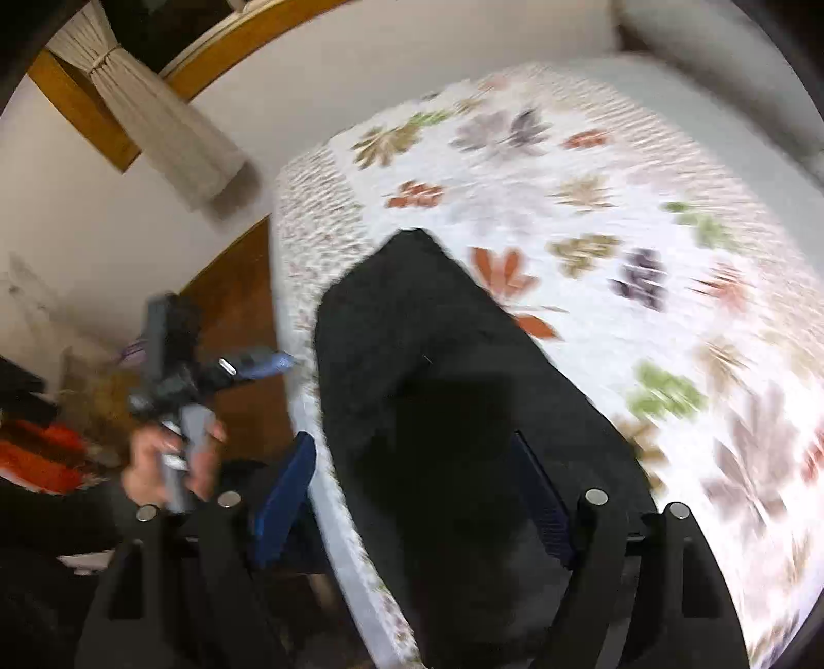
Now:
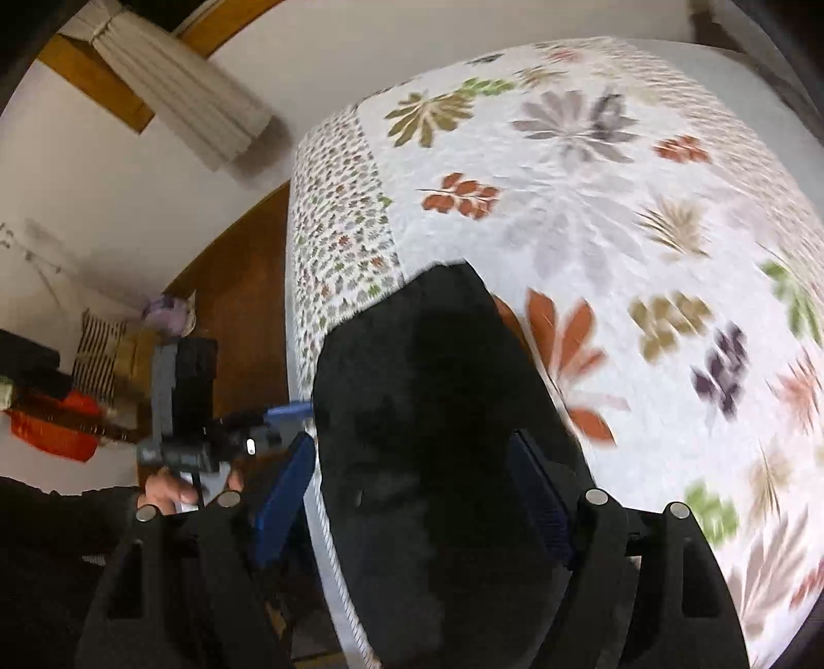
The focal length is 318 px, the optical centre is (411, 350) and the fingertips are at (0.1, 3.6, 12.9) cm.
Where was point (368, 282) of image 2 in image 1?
[349, 261]
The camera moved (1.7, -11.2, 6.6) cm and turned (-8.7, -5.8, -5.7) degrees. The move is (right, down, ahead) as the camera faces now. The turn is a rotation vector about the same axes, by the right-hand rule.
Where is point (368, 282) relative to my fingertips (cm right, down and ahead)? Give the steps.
In image 1: (349, 261)
Lens distortion: small
With the camera's turn undone = (349, 261) rotated by (8.7, 5.8, 5.7) degrees = (391, 203)
Shift in y = 203 - 282 = -79 px
Pixels from centre = 203 - 350 = -147 px
Depth = (focal length * move down - pixels from centre * move ahead) / shift = (318 * (-11.2) - (-147) * 6.6) / (-79) = (-3561.6 - (-970.2)) / (-79) = -2591.4 / (-79) = 32.8 cm
Right of the camera: about -4.6 cm
Down from the camera: about -7.3 cm
Offset = (right, down, depth) - fingertips = (-4.6, -7.3, 32.8) - (0.1, 3.6, 12.9) = (-4.7, -10.9, 19.9) cm
Between the fingers? no
